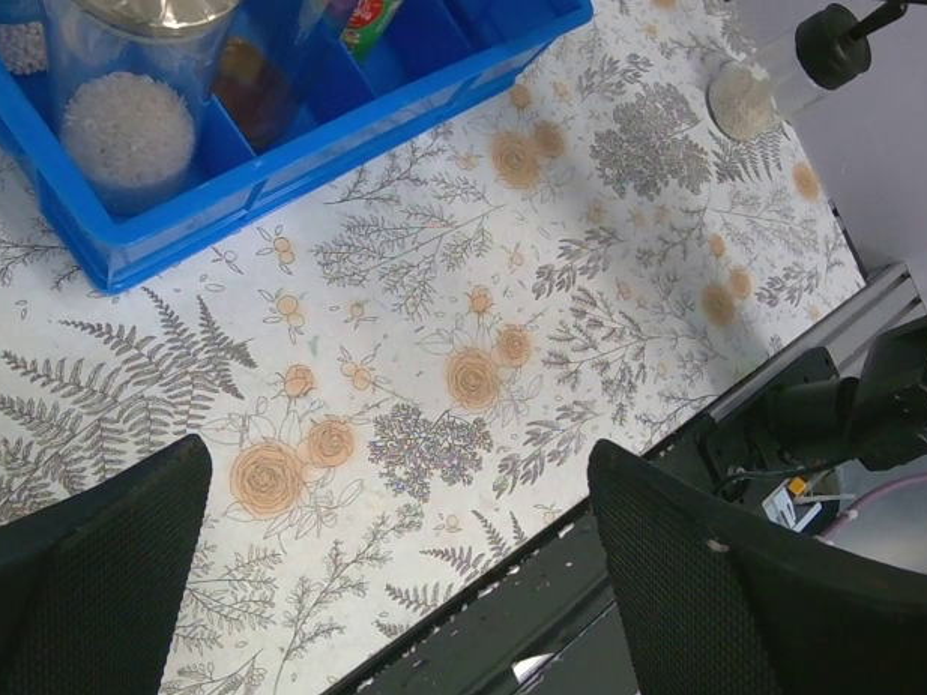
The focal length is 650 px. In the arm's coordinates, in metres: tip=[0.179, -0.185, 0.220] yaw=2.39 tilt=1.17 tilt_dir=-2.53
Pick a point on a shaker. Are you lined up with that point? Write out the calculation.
Shaker: pixel (134, 48)
Going straight down, the gripper lands at: (225, 495)
Offset right in the image ≈ -0.067 m
Offset up in the image ≈ 0.135 m
Image right, in the arm's axes = (cos(yaw), sin(yaw)) = (cos(2.39), sin(2.39)) = (-0.731, 0.683)
Image up, in the arm's axes = (-sin(yaw), cos(yaw)) = (-0.683, -0.731)
Move = offset right × image right + offset up × image up = -0.067 × (-0.731, 0.683) + 0.135 × (-0.683, -0.731) = (-0.043, -0.144) m
New position = tip + move = (0.179, -0.185) + (-0.043, -0.144) = (0.136, -0.329) m
Distance to move = √((-0.043)² + (-0.144)²) = 0.150 m
Lined up (within 0.02 m)? 0.150 ≥ 0.02, so no
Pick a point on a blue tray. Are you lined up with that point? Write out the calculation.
Blue tray: pixel (436, 74)
Going straight down, the gripper lands at: (225, 495)
Offset right in the image ≈ 0.077 m
Offset up in the image ≈ 0.215 m
Image right, in the arm's axes = (cos(yaw), sin(yaw)) = (cos(2.39), sin(2.39)) = (-0.731, 0.683)
Image up, in the arm's axes = (-sin(yaw), cos(yaw)) = (-0.683, -0.731)
Move = offset right × image right + offset up × image up = 0.077 × (-0.731, 0.683) + 0.215 × (-0.683, -0.731) = (-0.203, -0.105) m
New position = tip + move = (0.179, -0.185) + (-0.203, -0.105) = (-0.024, -0.290) m
Distance to move = √((-0.203)² + (-0.105)²) = 0.229 m
Lined up (within 0.02 m)? 0.229 ≥ 0.02, so no
